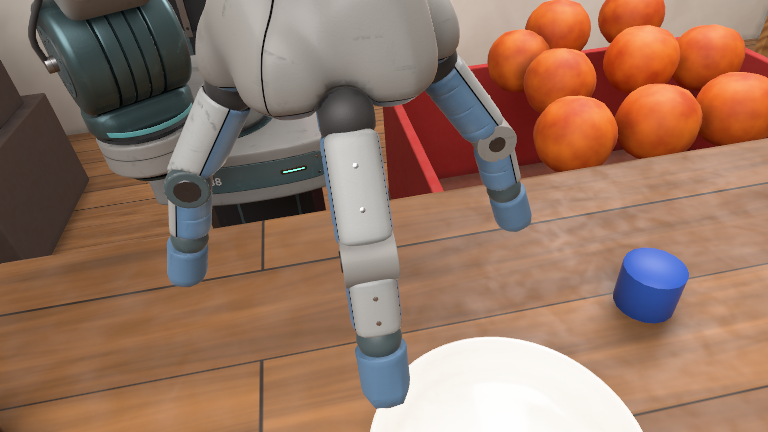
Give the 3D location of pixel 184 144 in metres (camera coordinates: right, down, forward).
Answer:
(-0.090, -0.032, 0.227)

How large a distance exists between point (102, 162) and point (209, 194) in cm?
247.7

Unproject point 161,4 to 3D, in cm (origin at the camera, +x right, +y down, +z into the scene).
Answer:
(-21.4, -20.3, 48.5)

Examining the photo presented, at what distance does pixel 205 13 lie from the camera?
18.7cm

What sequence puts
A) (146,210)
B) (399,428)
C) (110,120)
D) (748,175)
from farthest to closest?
(146,210)
(748,175)
(110,120)
(399,428)

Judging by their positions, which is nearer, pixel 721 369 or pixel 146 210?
pixel 721 369

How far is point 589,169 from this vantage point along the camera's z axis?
0.66 metres

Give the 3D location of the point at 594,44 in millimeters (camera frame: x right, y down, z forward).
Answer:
(1189, -968, 2850)

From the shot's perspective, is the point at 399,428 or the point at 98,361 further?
the point at 98,361

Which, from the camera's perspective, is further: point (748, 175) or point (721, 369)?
point (748, 175)

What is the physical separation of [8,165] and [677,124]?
6.489ft

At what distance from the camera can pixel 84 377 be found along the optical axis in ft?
1.50

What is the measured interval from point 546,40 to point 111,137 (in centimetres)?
119.9

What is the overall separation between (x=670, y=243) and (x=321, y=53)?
50.0 centimetres

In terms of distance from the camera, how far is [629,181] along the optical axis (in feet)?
2.08

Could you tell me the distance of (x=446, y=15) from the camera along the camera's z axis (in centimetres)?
20.7

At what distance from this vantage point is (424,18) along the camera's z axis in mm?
182

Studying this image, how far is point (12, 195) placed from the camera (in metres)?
1.68

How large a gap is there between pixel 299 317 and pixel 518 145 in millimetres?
1647

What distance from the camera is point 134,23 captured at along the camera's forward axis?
47.1 centimetres

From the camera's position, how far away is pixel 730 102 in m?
1.11

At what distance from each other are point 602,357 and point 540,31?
1.16 metres

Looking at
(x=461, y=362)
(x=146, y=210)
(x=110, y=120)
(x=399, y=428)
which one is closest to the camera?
(x=399, y=428)
